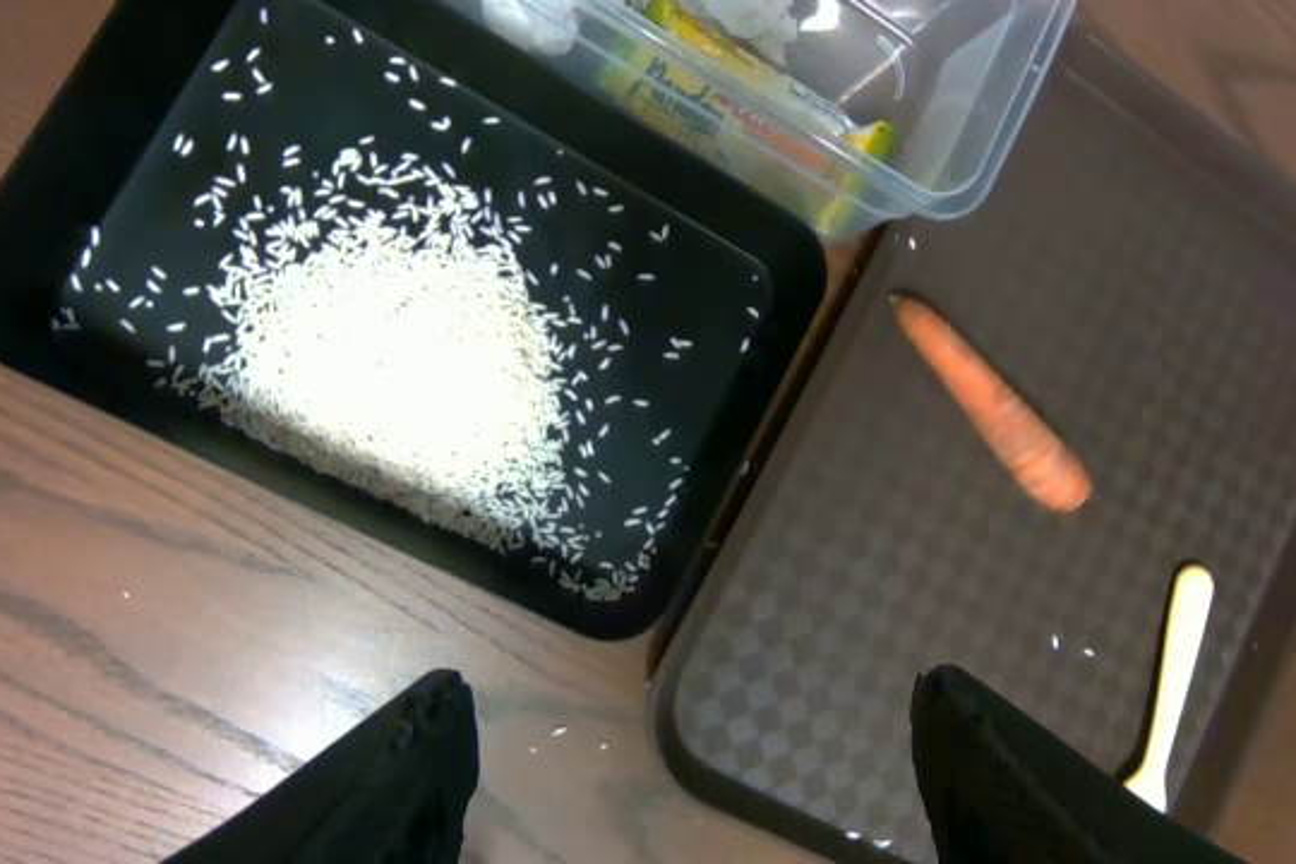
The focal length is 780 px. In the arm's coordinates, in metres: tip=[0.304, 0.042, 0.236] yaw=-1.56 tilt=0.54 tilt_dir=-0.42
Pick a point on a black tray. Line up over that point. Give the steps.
Black tray: at (1158, 289)
Going straight down, the gripper lands at: (545, 526)
Offset right in the image ≈ 0.309 m
Offset up in the image ≈ 0.118 m
Image right, in the arm's axes = (cos(yaw), sin(yaw)) = (cos(-1.56), sin(-1.56)) = (0.011, -1.000)
Image up, in the arm's axes = (-sin(yaw), cos(yaw)) = (1.000, 0.011)
Move = offset right × image right + offset up × image up = 0.309 × (0.011, -1.000) + 0.118 × (1.000, 0.011) = (0.121, -0.308) m
Goal = tip + move = (0.304, 0.042) + (0.121, -0.308) = (0.425, -0.266) m
Distance to move = √(0.121² + (-0.308)²) = 0.331 m
Already lined up (within 0.02 m)? 0.331 ≥ 0.02, so no
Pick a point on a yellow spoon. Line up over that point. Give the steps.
Yellow spoon: at (1191, 584)
Going straight down, the gripper lands at: (545, 526)
Offset right in the image ≈ 0.324 m
Offset up in the image ≈ -0.033 m
Image right, in the arm's axes = (cos(yaw), sin(yaw)) = (cos(-1.56), sin(-1.56)) = (0.011, -1.000)
Image up, in the arm's axes = (-sin(yaw), cos(yaw)) = (1.000, 0.011)
Move = offset right × image right + offset up × image up = 0.324 × (0.011, -1.000) + (-0.033) × (1.000, 0.011) = (-0.029, -0.324) m
Goal = tip + move = (0.304, 0.042) + (-0.029, -0.324) = (0.275, -0.282) m
Distance to move = √((-0.029)² + (-0.324)²) = 0.325 m
Already lined up (within 0.02 m)? 0.325 ≥ 0.02, so no
